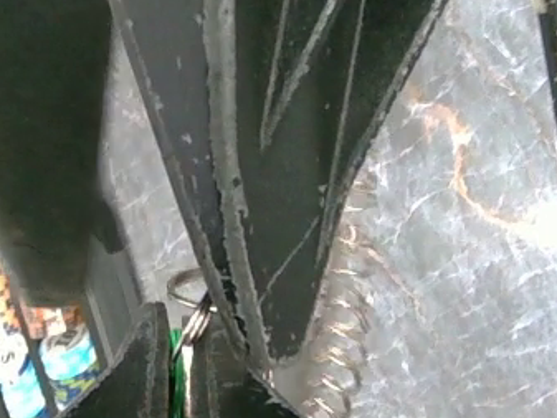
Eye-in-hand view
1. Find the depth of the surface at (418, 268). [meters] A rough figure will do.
0.40
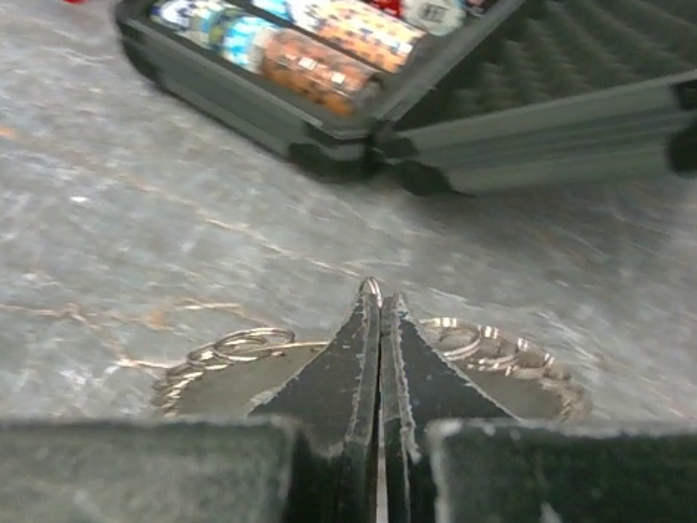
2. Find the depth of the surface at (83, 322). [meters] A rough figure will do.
0.35
